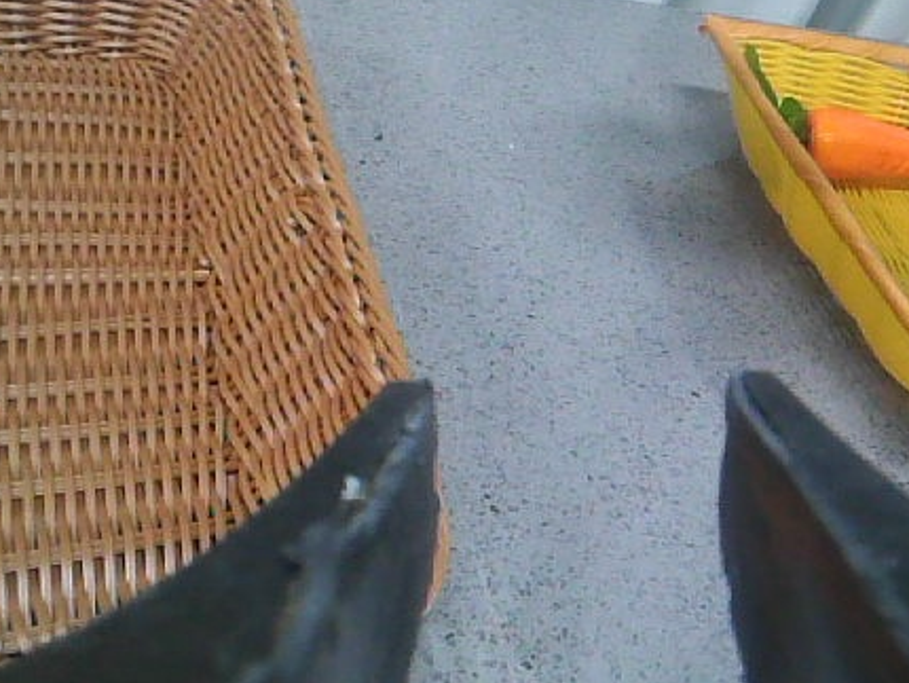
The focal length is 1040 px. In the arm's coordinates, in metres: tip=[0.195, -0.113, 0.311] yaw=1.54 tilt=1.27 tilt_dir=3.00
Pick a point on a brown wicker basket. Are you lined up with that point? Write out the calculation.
Brown wicker basket: at (146, 328)
Where the gripper would land, going straight down: below the image
Error right in the image ≈ -0.072 m
Error up in the image ≈ 0.170 m
Image right, in the arm's axes = (cos(yaw), sin(yaw)) = (cos(1.54), sin(1.54)) = (0.031, 1.000)
Image up, in the arm's axes = (-sin(yaw), cos(yaw)) = (-1.000, 0.031)
Move = error right × image right + error up × image up = -0.072 × (0.031, 1.000) + 0.170 × (-1.000, 0.031) = (-0.172, -0.067) m
Target = tip + move = (0.195, -0.113) + (-0.172, -0.067) = (0.023, -0.180) m
Distance to move = √((-0.172)² + (-0.067)²) = 0.185 m
Lined up (within 0.02 m)? 0.185 ≥ 0.02, so no
